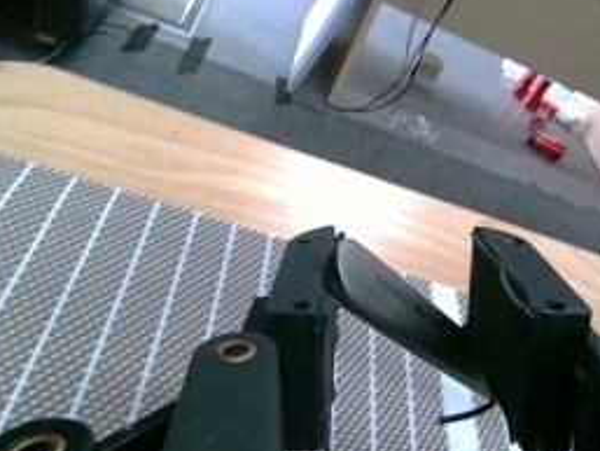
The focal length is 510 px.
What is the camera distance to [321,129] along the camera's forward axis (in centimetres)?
140.4

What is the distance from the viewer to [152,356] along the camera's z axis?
0.449 feet

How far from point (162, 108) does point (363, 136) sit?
1.287 m

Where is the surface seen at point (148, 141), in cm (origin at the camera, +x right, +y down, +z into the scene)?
(-5.4, -3.0, 19.1)

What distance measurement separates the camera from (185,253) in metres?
0.162

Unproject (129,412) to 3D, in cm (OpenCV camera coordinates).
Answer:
(-4.1, 4.5, 12.6)

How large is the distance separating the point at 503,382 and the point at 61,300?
112 millimetres

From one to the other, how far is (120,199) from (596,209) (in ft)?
6.116

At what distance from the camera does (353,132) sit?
1456mm

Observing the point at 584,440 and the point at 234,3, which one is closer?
the point at 584,440

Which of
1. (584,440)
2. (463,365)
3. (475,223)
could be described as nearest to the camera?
(584,440)

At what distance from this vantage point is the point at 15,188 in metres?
0.159

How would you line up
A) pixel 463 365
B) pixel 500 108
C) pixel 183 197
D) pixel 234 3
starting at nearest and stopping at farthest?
pixel 463 365
pixel 183 197
pixel 234 3
pixel 500 108

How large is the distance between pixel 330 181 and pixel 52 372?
123mm

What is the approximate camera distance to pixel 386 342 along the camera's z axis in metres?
0.164

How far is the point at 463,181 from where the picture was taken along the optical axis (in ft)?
4.857

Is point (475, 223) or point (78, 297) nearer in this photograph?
point (78, 297)

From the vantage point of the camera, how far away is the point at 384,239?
197 millimetres

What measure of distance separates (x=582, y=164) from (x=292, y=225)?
2030 mm

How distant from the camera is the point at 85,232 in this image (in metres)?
0.156

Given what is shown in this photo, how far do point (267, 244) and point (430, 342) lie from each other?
89 mm

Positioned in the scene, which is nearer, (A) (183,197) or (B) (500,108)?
(A) (183,197)

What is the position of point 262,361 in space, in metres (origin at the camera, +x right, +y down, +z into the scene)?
(-0.005, 0.018, 0.067)
